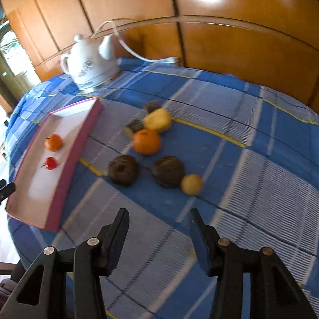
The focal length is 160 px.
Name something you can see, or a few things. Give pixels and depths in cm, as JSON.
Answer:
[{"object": "small red fruit", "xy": [51, 163], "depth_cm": 24.9}, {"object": "small yellow fruit", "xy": [191, 184], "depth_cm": 18.3}, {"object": "pink-rimmed white tray", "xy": [70, 161], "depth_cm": 23.8}, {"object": "white kettle", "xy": [91, 64], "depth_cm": 35.1}, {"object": "blue checked tablecloth", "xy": [262, 171], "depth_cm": 19.2}]

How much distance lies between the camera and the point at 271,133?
223mm

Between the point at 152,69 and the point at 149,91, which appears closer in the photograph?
the point at 149,91

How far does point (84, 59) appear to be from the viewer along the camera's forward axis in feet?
1.107

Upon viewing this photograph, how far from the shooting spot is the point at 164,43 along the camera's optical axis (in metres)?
0.383

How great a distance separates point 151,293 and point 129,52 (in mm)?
663

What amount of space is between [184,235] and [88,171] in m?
0.184

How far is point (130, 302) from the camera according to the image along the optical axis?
12.3 cm

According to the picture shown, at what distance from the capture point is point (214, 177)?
20.3 cm

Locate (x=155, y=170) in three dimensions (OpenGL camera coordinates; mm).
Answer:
(-6, -14, -202)

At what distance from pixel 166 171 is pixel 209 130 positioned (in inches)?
4.42

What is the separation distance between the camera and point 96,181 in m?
0.230

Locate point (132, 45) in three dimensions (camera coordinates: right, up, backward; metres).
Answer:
(-0.094, 0.413, -0.438)

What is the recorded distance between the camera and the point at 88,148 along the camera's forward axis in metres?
0.274

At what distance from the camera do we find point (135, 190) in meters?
0.211

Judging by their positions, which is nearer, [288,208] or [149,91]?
[288,208]

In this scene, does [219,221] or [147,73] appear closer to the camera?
[219,221]

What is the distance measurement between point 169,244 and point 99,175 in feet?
0.492
